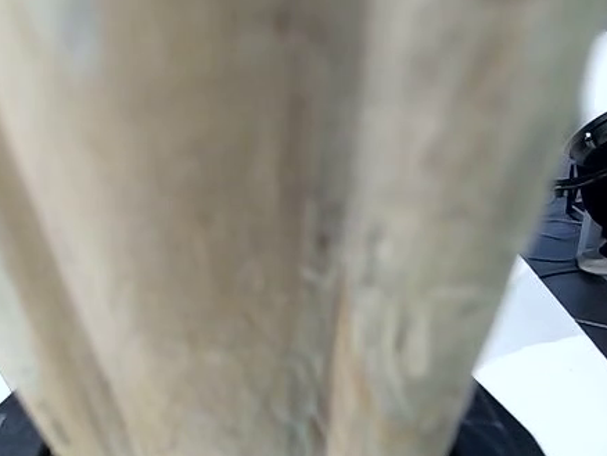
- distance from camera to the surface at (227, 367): 0.058 m.
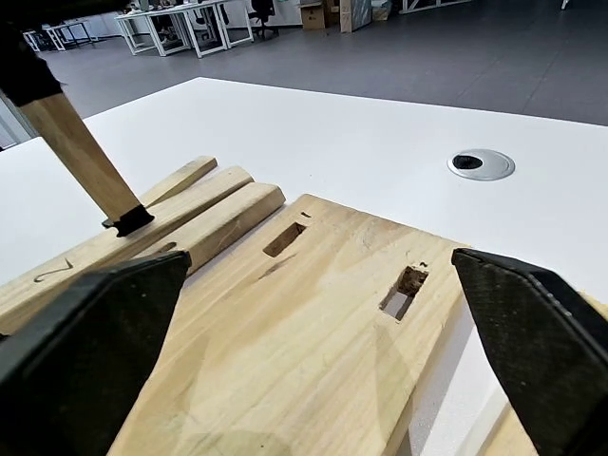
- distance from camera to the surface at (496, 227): 0.219 m.
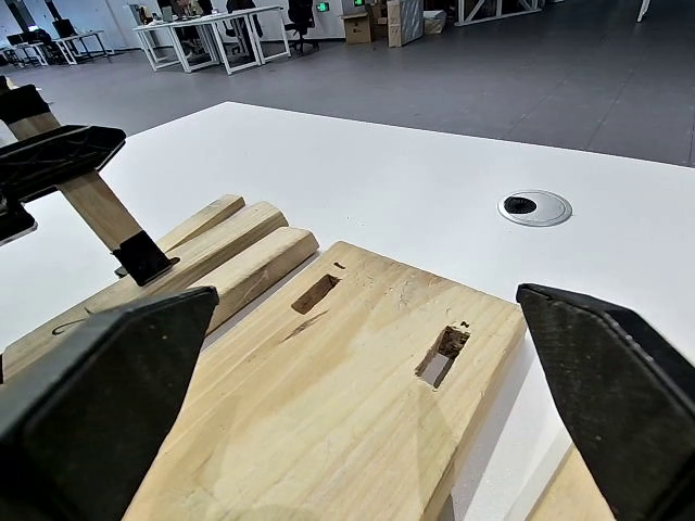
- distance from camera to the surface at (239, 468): 0.141 m.
